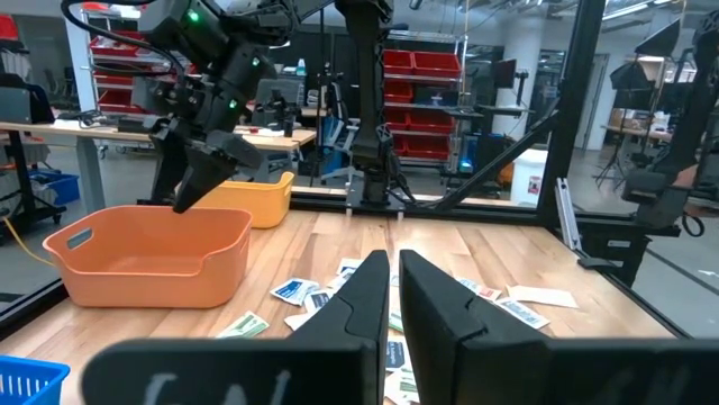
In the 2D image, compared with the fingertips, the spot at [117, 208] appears higher.
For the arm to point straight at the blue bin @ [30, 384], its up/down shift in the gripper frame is 0.15m down.
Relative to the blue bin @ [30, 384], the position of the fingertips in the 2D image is higher.
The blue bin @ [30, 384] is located 0.30m from the end effector's fingertips.
